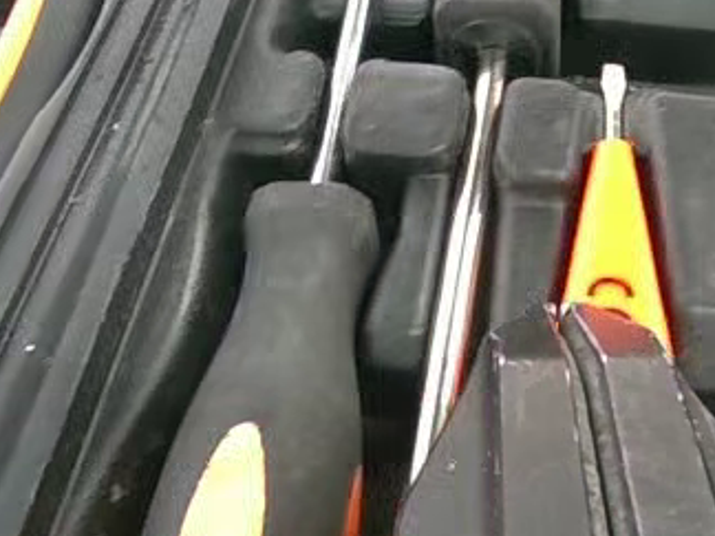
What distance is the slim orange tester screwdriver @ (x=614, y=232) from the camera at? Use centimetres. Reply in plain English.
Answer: The slim orange tester screwdriver @ (x=614, y=232) appears at a camera distance of 11.5 centimetres.
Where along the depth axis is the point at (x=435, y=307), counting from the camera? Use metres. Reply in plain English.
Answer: The distance between the lens and the point at (x=435, y=307) is 0.113 metres.
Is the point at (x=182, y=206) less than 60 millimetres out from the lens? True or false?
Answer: false
